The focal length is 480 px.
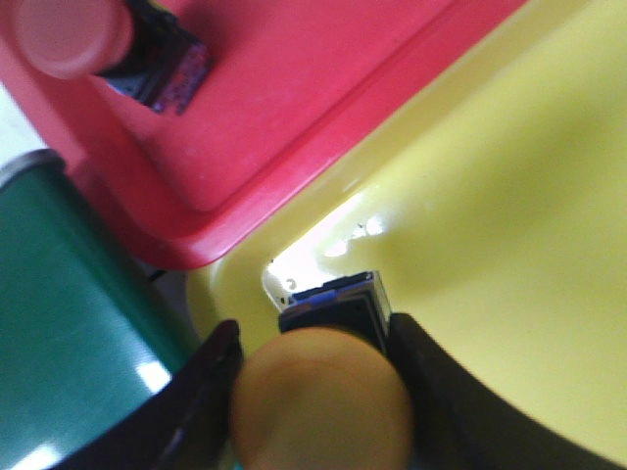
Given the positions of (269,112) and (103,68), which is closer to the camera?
(103,68)

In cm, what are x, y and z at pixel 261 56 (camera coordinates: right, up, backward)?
(-2.3, 7.7, -22.3)

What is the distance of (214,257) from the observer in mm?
200

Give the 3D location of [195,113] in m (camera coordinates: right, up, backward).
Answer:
(-0.055, 0.053, -0.231)

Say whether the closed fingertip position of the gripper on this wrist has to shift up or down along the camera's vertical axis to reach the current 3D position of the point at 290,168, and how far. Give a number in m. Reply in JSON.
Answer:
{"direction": "up", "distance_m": 0.054}

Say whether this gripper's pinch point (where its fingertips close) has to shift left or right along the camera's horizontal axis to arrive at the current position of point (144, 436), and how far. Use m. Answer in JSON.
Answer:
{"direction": "left", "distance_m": 0.027}

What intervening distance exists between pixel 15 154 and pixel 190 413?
0.780 ft

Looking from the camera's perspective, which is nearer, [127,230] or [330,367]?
[330,367]

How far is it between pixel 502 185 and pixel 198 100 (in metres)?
0.143

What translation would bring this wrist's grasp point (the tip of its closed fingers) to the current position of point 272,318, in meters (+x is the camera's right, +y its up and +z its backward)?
(-0.020, -0.012, -0.105)

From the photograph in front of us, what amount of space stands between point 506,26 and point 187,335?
0.540 ft

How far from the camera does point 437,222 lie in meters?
0.211

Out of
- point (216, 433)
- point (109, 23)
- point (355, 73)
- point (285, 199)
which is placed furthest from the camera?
point (355, 73)

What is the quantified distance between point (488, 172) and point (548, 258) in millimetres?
43

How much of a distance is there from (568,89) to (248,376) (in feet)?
0.587

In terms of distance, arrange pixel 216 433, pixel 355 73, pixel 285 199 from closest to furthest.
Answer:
pixel 216 433, pixel 285 199, pixel 355 73

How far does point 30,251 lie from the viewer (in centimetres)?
17.2

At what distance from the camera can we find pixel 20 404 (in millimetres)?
176

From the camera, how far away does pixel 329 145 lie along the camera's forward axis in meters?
0.188

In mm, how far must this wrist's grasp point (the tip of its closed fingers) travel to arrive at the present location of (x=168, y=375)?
74

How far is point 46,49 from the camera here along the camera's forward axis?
161 mm

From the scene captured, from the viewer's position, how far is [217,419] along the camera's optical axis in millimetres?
83

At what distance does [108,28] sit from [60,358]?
114 mm

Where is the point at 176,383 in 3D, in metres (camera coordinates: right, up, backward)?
(-0.023, -0.028, -0.085)

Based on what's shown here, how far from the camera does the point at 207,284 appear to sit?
0.670 ft

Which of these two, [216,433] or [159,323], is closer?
[216,433]

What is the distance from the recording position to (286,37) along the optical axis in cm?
22.0
